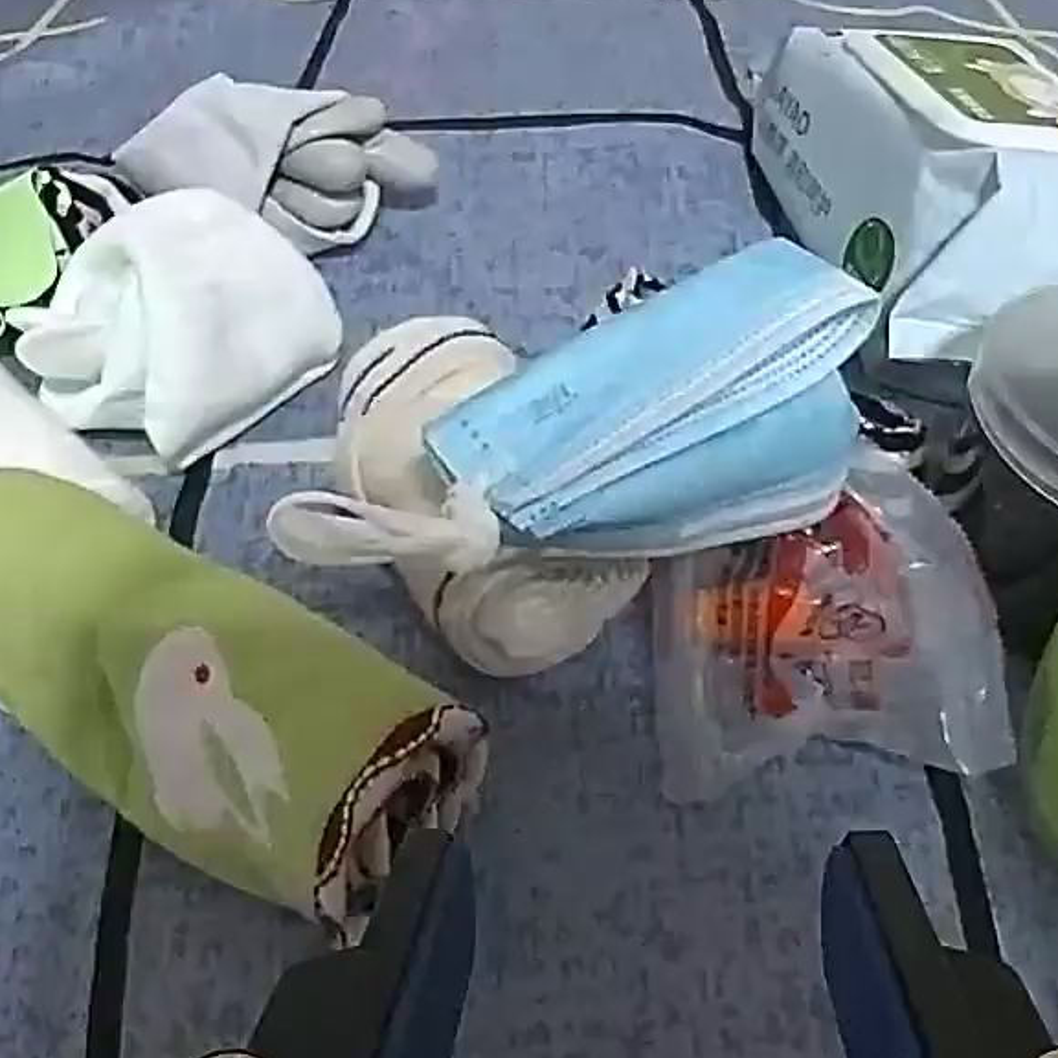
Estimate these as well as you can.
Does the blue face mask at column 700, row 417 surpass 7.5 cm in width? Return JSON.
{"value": false}
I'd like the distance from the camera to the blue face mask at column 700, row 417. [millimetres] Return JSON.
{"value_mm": 196}
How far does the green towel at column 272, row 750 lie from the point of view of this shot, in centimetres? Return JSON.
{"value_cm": 16.7}
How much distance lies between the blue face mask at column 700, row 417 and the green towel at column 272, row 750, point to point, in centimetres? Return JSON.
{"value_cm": 9.2}
